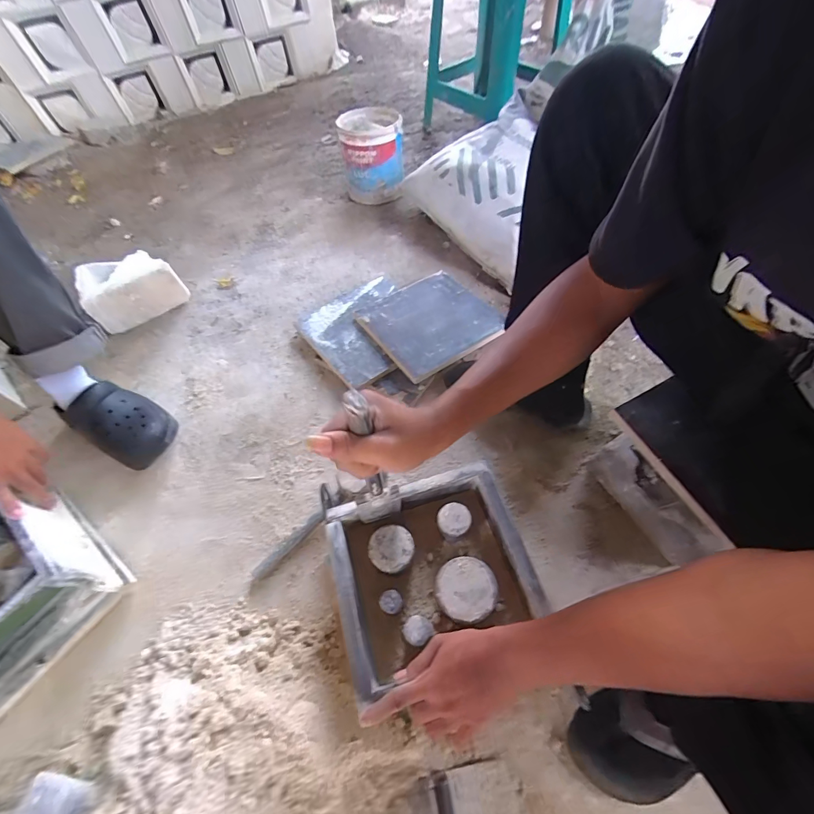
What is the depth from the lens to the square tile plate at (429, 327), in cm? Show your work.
Opposite edges: (389, 359), (488, 302)
Actual size across the view ~ 25.1 cm
Size in the image = sqrt((488 - 389)**2 + (359 - 302)**2) = 114 px
Focal length ~ 380 px
Depth = focal length * actual size / size in the image = 380 * 25.1 / 114 = 83.7 cm
